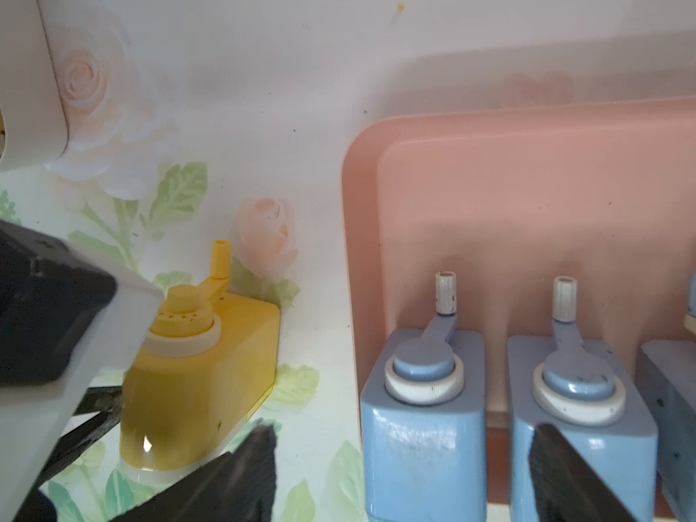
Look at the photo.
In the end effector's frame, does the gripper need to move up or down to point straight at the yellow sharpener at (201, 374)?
down

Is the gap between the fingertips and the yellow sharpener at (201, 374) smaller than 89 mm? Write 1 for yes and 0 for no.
0

